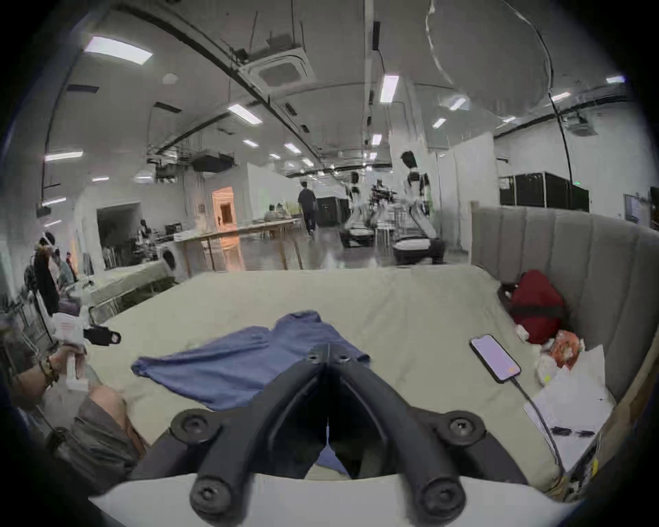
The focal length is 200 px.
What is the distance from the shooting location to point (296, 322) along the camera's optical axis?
0.617 metres

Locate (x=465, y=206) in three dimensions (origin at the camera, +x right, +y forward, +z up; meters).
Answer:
(2.164, 2.534, 0.920)

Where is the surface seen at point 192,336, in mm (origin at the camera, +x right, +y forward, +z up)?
(-492, 555, -261)

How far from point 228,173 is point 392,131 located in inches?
245.42

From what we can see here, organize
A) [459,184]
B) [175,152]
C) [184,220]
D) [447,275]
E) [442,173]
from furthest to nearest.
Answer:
[184,220] → [175,152] → [442,173] → [459,184] → [447,275]

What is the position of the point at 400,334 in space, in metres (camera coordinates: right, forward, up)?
(0.204, 0.511, -0.203)

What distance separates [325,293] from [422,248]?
1880mm

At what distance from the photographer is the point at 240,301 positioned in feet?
2.789

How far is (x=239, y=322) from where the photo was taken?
25.73 inches

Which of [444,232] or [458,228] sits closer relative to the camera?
[458,228]

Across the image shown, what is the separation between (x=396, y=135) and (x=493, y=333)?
6.286 metres

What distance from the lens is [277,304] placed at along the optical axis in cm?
78.3

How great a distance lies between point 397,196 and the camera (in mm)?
2196

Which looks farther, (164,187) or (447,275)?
(164,187)

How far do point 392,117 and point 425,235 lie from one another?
4.726 m

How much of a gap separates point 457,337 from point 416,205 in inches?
83.77

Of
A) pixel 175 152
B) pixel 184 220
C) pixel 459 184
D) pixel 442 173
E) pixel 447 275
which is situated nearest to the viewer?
pixel 447 275

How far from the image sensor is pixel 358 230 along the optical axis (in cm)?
386.1

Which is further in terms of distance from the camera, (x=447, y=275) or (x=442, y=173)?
(x=442, y=173)

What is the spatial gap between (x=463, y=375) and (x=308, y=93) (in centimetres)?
771.0

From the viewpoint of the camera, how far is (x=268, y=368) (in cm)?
42.2

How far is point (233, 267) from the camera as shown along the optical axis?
12.040 ft

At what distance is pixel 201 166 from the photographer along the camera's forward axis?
5.568 metres
